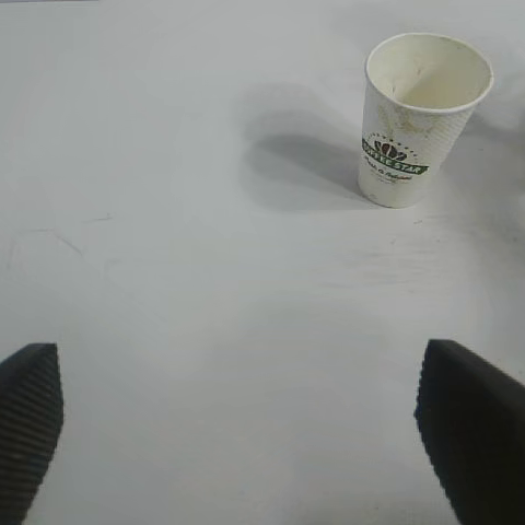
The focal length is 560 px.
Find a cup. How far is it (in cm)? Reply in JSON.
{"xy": [429, 79], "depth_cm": 42.1}
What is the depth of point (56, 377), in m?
0.12
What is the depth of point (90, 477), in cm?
34.2
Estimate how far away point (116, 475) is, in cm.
34.3
